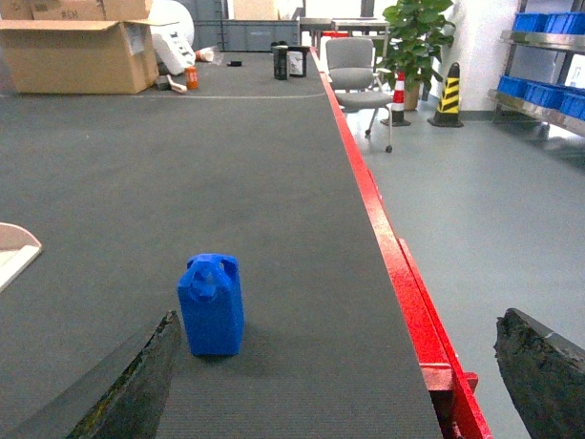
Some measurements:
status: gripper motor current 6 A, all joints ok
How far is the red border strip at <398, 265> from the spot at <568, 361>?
approx. 0.403 m
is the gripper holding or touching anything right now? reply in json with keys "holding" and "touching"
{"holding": null, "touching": null}
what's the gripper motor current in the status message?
6 A
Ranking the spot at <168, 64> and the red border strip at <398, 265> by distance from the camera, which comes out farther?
the spot at <168, 64>
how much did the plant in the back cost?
i can't tell what the plant cost from a photo.
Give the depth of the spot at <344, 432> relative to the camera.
approx. 0.289 m
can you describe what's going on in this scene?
the view looks along a dark grey tabletop with a red edge, with a small blue object standing on it and dark gripper fingers at the bottom corners. further back there are cardboard boxes, a chair and some other items. the floor is grey, with a leafy green plant, traffic cones and shelves of blue bins in the background.
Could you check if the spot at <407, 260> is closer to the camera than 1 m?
yes
